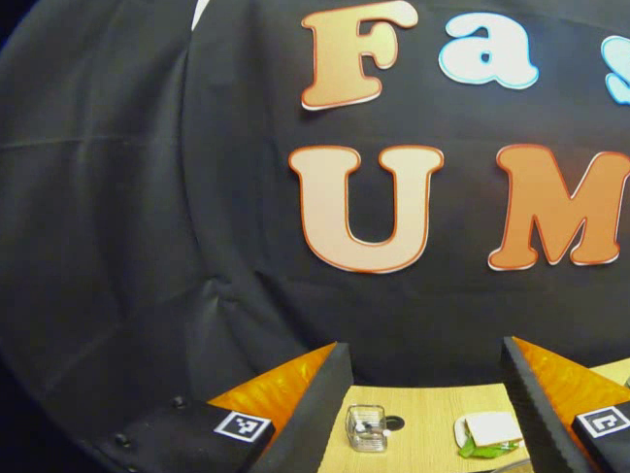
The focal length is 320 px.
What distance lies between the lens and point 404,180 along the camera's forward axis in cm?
50.6

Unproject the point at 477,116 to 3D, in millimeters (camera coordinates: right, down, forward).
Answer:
(260, -232, 430)

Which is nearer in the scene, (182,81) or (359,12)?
(359,12)

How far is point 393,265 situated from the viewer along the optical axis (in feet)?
1.859

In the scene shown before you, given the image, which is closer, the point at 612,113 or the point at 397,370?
the point at 612,113

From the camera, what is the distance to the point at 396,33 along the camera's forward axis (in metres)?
0.432

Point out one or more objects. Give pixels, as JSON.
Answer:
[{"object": "green wrap", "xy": [490, 432]}, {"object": "clear box", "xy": [367, 426]}]

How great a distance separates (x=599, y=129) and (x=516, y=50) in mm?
243

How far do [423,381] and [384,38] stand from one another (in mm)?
847

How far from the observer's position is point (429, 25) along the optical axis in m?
0.406

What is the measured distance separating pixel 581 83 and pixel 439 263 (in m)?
0.495

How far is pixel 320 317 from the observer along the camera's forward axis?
0.658m

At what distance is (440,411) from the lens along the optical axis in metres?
0.569

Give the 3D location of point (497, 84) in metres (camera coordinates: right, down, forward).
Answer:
(0.291, -0.296, 0.399)

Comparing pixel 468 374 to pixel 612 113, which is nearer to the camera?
pixel 612 113

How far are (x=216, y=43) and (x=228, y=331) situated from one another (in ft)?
2.610

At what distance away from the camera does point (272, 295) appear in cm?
71.8

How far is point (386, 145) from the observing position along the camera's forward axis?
50.0 centimetres
